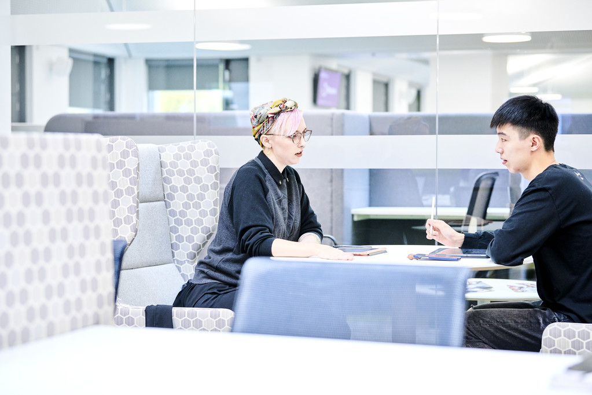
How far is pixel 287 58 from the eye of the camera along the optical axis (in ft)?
13.6

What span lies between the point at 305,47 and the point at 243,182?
192 cm

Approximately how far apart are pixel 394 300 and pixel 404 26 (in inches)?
124

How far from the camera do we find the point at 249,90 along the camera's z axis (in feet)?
13.8

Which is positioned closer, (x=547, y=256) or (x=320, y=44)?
(x=547, y=256)

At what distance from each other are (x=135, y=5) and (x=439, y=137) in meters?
2.17

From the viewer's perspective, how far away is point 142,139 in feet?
14.2

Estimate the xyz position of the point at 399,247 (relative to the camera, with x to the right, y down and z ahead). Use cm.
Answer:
(45, 22, 282)

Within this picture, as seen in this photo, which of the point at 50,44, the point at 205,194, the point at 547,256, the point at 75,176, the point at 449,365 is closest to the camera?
the point at 449,365

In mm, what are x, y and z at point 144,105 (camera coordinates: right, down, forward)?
(-1024, -623, 4355)

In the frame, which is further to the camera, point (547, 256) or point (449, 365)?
point (547, 256)

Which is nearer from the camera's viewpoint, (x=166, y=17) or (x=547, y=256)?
(x=547, y=256)

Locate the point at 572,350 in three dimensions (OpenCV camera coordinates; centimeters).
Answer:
(83, 46, 193)

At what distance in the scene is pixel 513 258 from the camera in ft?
6.79

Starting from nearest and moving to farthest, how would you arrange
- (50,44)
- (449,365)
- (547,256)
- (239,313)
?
1. (449,365)
2. (239,313)
3. (547,256)
4. (50,44)

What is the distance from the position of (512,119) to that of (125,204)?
149 centimetres

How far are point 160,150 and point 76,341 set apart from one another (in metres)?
2.34

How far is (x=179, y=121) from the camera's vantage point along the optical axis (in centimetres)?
428

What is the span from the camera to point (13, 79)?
4457 mm

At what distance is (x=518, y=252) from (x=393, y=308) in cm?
111

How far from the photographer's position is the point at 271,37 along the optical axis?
415cm

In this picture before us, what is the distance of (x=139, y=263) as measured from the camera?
287cm

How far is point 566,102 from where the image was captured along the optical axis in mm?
3773
